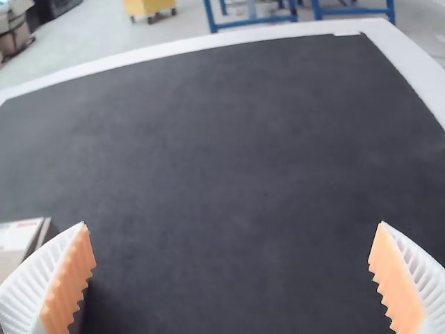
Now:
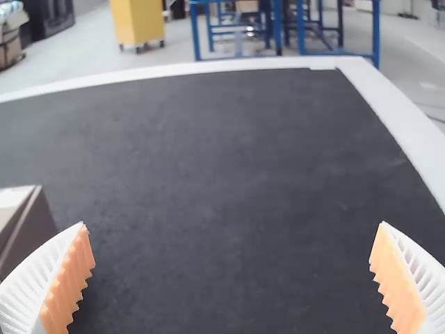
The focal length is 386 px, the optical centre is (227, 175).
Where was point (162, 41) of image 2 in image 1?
[173, 9]
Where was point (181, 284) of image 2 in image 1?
[215, 318]
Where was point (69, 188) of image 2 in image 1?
[83, 201]
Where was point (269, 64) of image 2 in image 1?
[289, 31]
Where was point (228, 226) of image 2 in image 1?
[262, 241]
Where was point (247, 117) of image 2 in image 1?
[272, 98]
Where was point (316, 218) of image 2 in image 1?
[359, 224]
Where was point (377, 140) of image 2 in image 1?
[414, 119]
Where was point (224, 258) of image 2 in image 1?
[261, 283]
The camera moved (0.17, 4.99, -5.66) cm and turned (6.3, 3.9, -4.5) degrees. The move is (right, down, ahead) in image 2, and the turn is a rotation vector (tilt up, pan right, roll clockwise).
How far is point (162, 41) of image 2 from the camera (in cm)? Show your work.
Match in image 1: (173, 9)
Lens distortion: too large to triangulate
Depth by eye ≈ 397.2 cm
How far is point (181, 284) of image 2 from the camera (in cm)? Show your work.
Match in image 1: (215, 318)
Lens distortion: too large to triangulate
Depth by eye ≈ 34.7 cm
